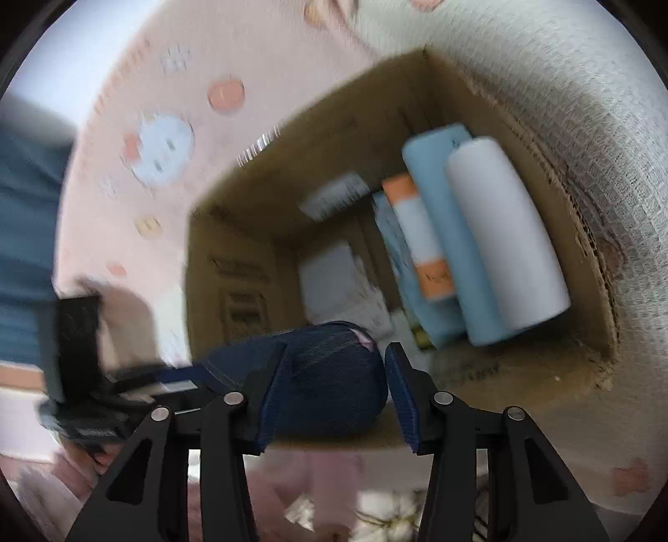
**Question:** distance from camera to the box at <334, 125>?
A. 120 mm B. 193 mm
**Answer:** B. 193 mm

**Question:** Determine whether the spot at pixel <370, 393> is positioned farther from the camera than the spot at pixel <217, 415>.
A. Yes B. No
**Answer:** A. Yes

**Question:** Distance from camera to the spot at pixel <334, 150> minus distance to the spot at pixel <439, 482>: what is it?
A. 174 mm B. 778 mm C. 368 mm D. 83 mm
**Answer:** A. 174 mm

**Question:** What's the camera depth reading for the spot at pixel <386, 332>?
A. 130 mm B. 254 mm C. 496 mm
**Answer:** B. 254 mm

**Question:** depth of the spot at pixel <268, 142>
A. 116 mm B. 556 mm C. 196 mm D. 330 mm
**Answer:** C. 196 mm

